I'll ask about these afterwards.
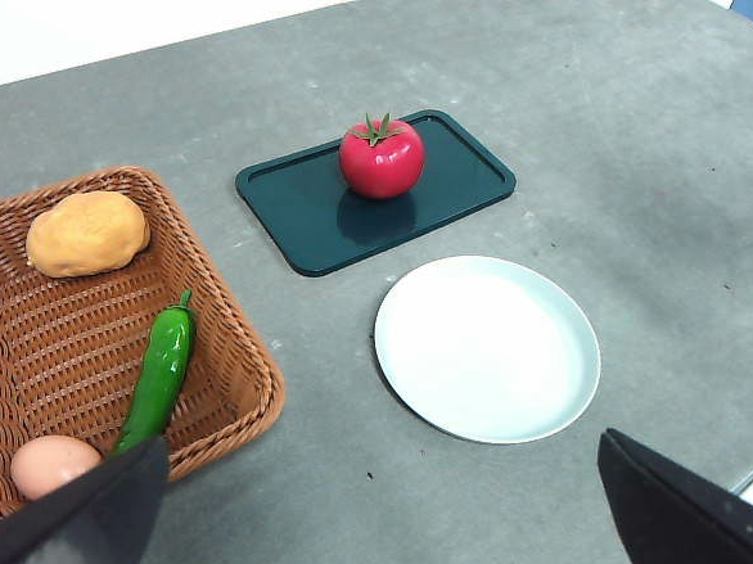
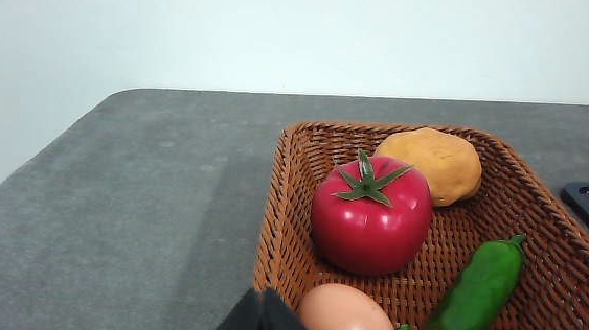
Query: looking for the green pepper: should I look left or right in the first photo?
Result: Left
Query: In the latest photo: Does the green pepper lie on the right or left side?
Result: Right
